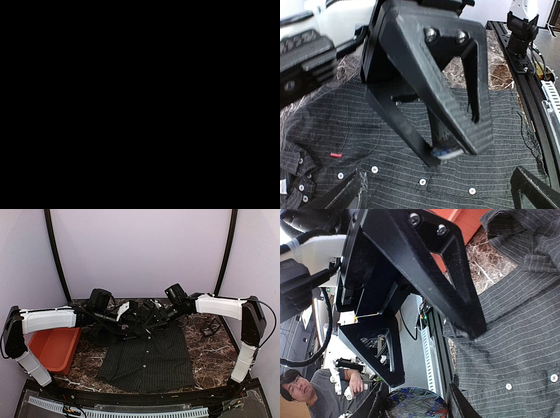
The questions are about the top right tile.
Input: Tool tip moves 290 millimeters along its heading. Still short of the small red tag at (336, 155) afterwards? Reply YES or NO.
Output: NO
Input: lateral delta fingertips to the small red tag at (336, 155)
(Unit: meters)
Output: left: 0.196 meters
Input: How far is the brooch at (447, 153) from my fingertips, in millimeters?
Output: approximately 17 millimeters
